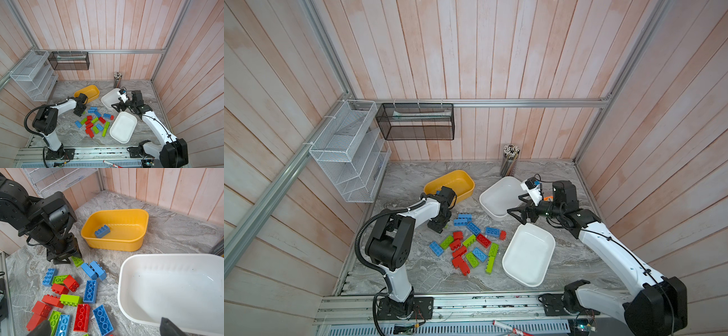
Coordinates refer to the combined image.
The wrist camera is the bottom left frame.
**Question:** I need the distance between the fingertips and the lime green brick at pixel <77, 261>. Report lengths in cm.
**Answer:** 35.8 centimeters

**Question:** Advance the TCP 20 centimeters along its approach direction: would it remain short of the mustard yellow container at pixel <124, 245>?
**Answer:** yes

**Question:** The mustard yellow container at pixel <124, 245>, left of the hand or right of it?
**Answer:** right

